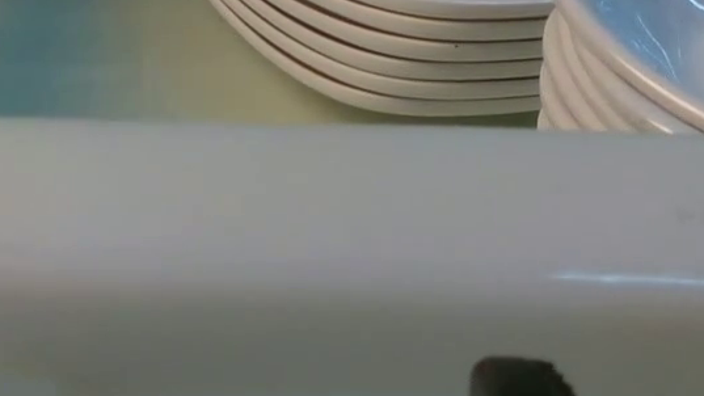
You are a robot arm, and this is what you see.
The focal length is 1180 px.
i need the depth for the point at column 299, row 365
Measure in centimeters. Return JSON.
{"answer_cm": 12.8}
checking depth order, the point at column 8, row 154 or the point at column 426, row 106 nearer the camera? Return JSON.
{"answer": "point at column 8, row 154"}
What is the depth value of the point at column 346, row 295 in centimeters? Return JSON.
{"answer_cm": 12.4}
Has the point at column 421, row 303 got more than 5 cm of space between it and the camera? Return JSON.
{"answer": true}
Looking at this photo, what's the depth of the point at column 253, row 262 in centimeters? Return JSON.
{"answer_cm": 12.4}
